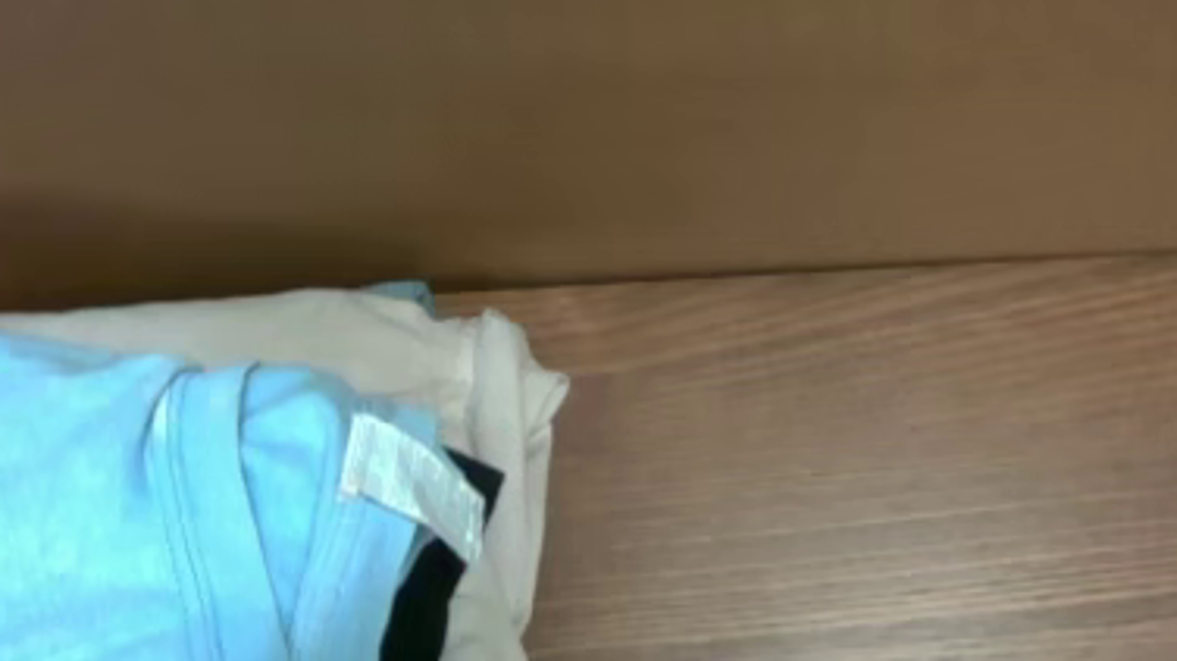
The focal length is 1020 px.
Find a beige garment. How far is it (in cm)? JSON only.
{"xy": [455, 368], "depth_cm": 38.4}
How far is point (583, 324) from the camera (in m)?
0.468
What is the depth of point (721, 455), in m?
0.448
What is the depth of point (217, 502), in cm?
25.4
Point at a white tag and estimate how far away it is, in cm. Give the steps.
Location: (402, 474)
Edge pixels: (350, 449), (481, 523)
Size in pixels = √((481 - 350)² + (523 - 449)²) = 150 px
Physical size ≈ 4.4 cm
Distance = focal length · physical size / size in pixels = 1020 · 4.4 / 150 = 29.9 cm
